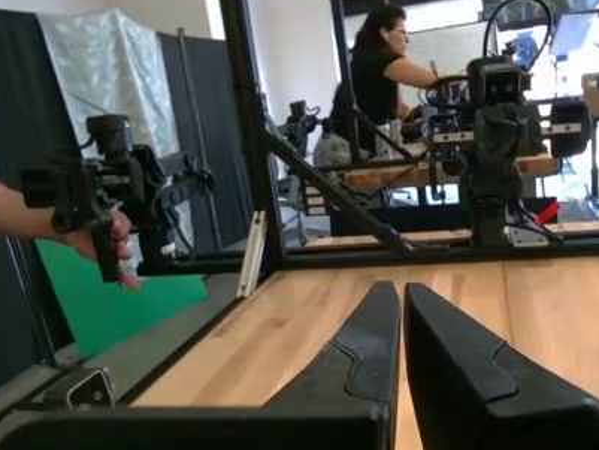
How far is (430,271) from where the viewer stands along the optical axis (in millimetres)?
548

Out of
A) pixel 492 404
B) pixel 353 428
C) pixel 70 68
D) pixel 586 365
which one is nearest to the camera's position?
pixel 353 428

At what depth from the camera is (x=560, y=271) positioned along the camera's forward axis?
47.3 centimetres

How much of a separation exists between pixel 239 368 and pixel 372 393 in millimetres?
410

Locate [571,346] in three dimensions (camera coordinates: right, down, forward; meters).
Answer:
(0.214, 0.096, 0.359)

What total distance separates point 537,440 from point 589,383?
33.8 cm

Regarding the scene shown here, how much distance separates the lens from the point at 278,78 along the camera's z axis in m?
3.250

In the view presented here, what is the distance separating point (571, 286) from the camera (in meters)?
0.438

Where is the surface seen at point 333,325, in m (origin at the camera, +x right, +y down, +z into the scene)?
(0.035, 0.100, 0.486)

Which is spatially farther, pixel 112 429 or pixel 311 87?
pixel 311 87

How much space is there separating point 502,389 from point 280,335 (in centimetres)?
44.1

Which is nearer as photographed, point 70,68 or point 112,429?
point 112,429

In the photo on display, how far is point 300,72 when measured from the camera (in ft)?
10.533

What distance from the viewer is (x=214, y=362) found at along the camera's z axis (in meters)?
0.470

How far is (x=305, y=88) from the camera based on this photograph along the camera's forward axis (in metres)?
3.225

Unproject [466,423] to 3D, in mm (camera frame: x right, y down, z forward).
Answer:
(22, 27, 63)

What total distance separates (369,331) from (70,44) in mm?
2536

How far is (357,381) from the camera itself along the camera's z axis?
6.3cm

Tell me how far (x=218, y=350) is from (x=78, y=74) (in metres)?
2.152

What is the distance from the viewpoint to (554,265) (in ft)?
1.612

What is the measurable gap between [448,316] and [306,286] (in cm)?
51.3

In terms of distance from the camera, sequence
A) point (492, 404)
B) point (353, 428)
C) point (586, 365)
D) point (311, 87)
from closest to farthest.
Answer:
point (353, 428) < point (492, 404) < point (586, 365) < point (311, 87)

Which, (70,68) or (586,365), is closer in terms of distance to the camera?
(586,365)
